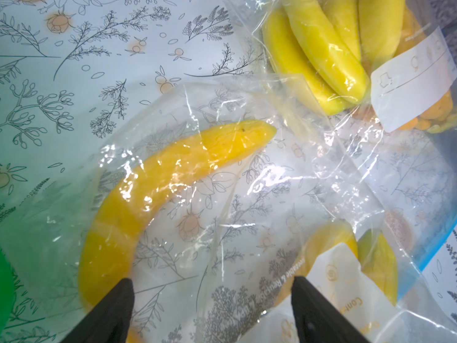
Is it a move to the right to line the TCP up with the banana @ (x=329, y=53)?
Yes
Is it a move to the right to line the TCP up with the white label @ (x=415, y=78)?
Yes
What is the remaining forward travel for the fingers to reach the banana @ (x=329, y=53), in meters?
0.131 meters
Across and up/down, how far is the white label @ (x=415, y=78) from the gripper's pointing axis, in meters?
Right 0.171 meters / up 0.073 meters
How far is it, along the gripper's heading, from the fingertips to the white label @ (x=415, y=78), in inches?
4.9 inches
